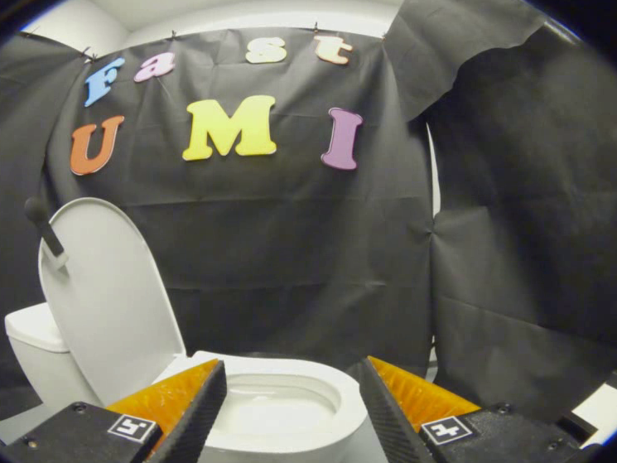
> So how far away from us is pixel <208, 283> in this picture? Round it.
106 cm
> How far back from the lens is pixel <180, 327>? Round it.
105 cm
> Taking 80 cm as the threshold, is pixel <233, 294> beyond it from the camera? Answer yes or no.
yes
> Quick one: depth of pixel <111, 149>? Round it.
97 cm
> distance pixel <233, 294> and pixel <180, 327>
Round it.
33 cm
